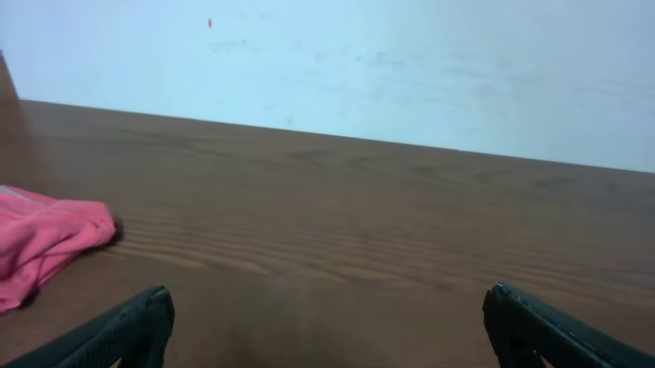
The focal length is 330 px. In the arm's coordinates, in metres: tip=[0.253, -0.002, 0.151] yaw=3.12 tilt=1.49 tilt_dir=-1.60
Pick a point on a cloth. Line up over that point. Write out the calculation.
Cloth: at (51, 228)
Going straight down, the gripper lands: below the image
Offset right in the image ≈ -0.223 m
Offset up in the image ≈ 0.158 m
Image right, in the arm's axes = (cos(yaw), sin(yaw)) = (cos(3.12), sin(3.12)) = (-1.000, 0.022)
Image up, in the arm's axes = (-sin(yaw), cos(yaw)) = (-0.022, -1.000)
Move = offset right * image right + offset up * image up = -0.223 * (-1.000, 0.022) + 0.158 * (-0.022, -1.000) = (0.220, -0.163) m
Goal = tip + move = (0.253, -0.002) + (0.220, -0.163) = (0.473, -0.165) m
Length of the move = sqrt(0.220^2 + (-0.163)^2) = 0.274 m
Lined up before the move (within 0.02 m)? 0.274 >= 0.02, so no
